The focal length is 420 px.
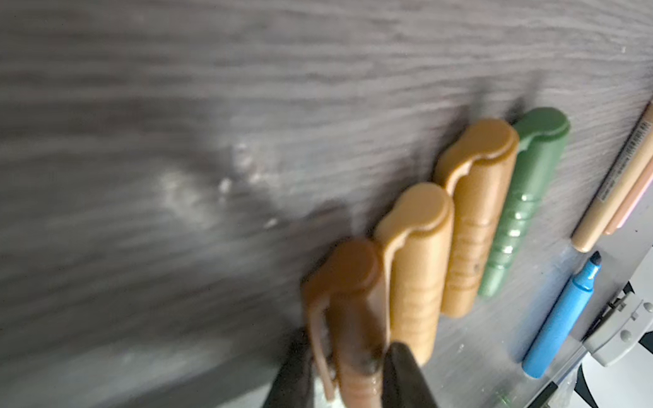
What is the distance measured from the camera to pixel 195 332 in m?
0.076

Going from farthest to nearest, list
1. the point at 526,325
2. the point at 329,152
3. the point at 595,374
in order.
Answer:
the point at 595,374 > the point at 526,325 > the point at 329,152

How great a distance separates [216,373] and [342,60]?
61 mm

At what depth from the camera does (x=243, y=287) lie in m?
0.077

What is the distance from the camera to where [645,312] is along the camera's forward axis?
585mm

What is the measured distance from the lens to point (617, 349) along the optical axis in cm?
58.7

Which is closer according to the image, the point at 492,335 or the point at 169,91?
the point at 169,91

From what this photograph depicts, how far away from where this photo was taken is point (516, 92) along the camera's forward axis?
9.8 centimetres

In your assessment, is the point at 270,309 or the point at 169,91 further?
the point at 270,309

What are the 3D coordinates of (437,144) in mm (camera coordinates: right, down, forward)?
(24, -12, 89)

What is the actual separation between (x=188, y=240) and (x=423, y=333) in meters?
0.070

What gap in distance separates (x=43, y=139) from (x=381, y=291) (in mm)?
62

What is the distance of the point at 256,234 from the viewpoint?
0.071 meters

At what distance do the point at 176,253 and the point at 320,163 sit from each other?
0.025 m

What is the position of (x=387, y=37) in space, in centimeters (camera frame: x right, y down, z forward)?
(1.0, -2.4, 6.3)

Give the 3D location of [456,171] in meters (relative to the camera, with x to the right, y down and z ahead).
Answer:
(0.028, -0.007, 0.089)

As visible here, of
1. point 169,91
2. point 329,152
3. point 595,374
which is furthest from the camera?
point 595,374

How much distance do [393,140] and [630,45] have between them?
0.354 feet

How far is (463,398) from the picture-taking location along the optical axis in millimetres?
274

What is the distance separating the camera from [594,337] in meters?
0.613

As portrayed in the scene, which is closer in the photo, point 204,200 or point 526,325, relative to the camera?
point 204,200

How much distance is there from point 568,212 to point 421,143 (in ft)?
0.478

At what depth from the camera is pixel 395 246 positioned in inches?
3.47
